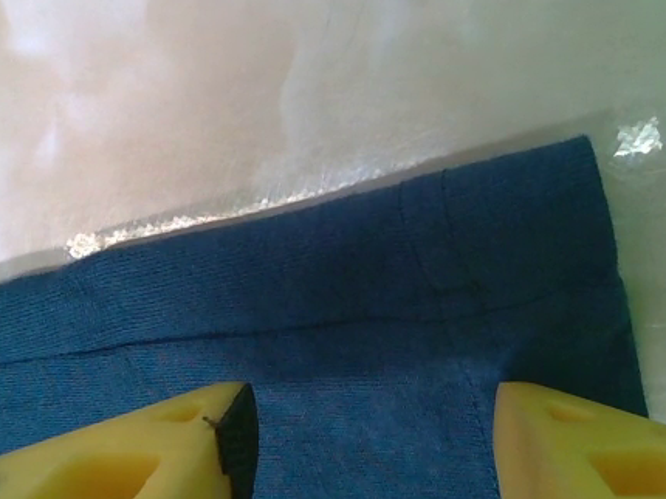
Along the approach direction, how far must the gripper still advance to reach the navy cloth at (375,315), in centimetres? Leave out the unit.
0.9

